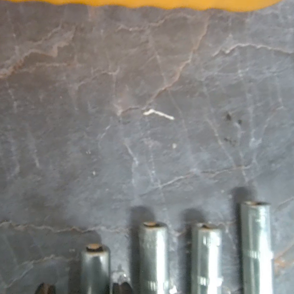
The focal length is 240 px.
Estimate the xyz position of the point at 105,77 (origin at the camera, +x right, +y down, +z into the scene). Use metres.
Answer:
(-0.018, -0.028, 0.104)

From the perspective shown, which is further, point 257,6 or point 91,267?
point 257,6

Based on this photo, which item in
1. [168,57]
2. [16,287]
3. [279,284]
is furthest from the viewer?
[279,284]

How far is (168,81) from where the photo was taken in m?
0.117

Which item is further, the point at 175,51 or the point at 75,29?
the point at 175,51

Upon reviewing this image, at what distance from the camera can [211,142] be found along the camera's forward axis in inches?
4.96

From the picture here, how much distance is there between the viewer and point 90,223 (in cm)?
9.9

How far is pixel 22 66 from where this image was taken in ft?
0.292

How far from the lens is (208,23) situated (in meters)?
0.128

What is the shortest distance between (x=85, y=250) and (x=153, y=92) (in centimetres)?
7.0

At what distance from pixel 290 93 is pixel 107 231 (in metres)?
0.113

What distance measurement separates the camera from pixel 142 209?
10.9cm

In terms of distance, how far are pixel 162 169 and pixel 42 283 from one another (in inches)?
2.67

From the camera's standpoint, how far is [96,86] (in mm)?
102

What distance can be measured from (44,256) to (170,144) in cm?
7.1

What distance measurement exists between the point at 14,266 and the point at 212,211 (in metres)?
0.091

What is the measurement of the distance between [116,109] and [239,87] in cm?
6.4

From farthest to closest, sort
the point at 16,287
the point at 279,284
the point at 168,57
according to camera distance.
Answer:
the point at 279,284 > the point at 168,57 > the point at 16,287

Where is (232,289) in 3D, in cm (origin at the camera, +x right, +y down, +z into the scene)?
(3.8, 6.3, 12.7)

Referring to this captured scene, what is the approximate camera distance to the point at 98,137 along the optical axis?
0.334ft

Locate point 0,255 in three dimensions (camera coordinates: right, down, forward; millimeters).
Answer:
(-56, 40, 82)

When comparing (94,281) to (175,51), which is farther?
(175,51)

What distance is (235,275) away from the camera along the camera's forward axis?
12.8 centimetres
